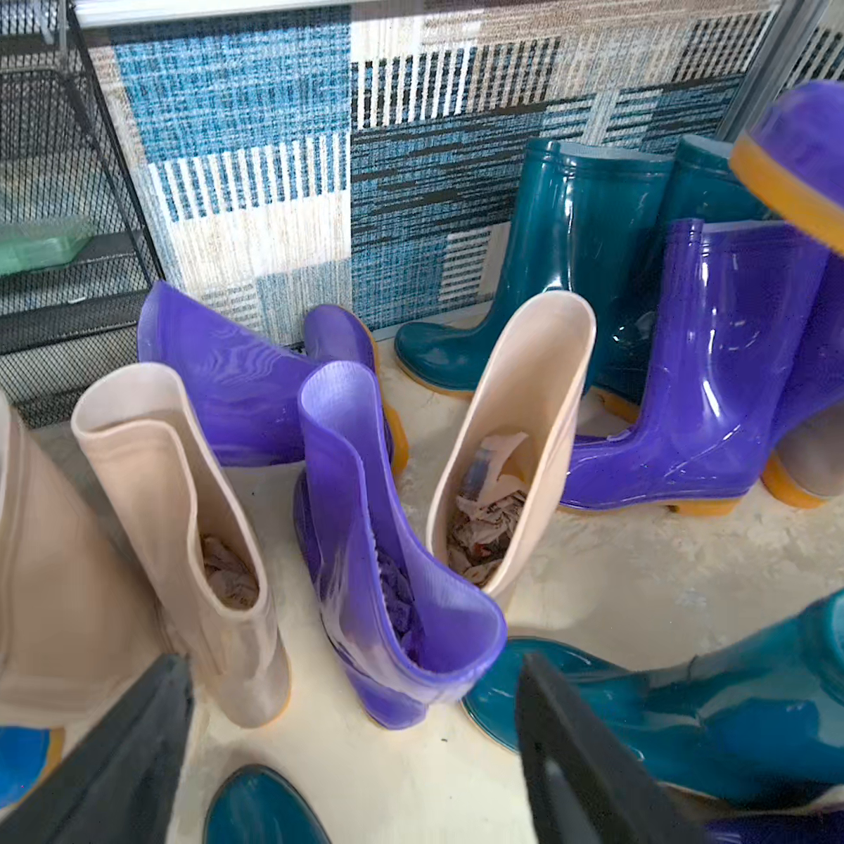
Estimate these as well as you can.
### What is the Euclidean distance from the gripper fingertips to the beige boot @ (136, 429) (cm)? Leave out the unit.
19.1

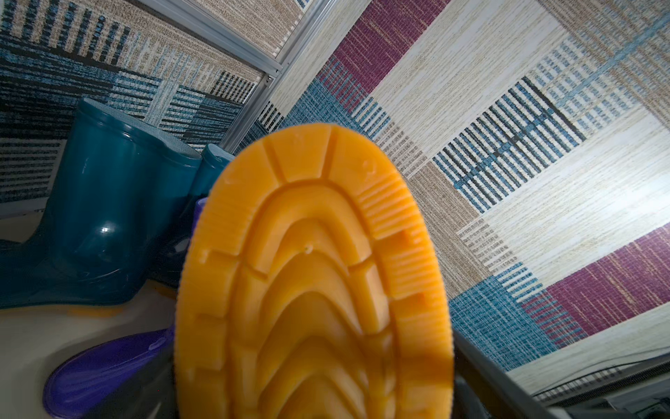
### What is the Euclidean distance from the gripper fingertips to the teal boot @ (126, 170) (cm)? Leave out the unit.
33.3

